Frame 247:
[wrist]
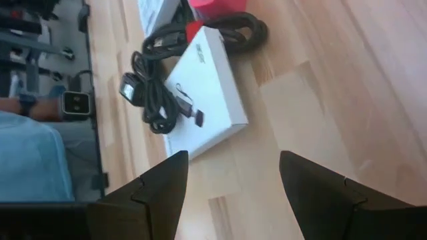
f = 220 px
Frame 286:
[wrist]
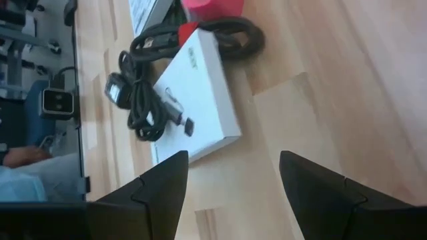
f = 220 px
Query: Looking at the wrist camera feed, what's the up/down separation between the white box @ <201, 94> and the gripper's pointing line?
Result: up 2.0 centimetres
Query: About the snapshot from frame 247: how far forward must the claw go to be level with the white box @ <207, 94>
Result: roughly 6.4 centimetres
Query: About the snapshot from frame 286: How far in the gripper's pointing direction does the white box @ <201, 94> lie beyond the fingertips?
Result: roughly 5.2 centimetres
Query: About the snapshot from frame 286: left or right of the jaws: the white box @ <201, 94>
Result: left
